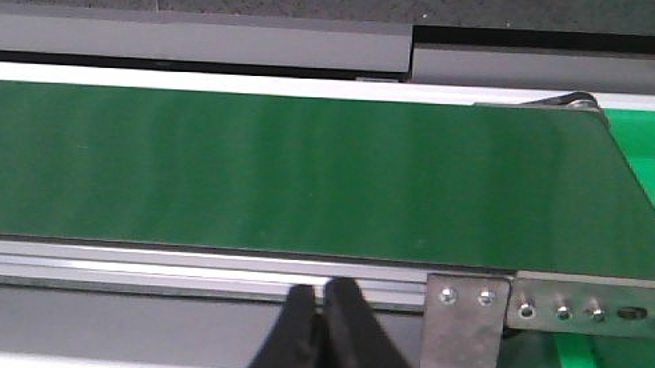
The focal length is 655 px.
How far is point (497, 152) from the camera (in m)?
0.35
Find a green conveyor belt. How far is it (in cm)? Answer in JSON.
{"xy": [243, 168], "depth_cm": 33.8}
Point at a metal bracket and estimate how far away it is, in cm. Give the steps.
Location: (469, 334)
Edge pixels: (423, 329), (500, 338)
Apparent size = √((500 - 423)² + (338 - 329)²) = 78 px
Real size ≈ 3.3 cm
Depth = focal length × real size / apparent size = 655 × 3.3 / 78 = 27.7 cm
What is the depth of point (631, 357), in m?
0.32
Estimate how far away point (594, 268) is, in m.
0.28
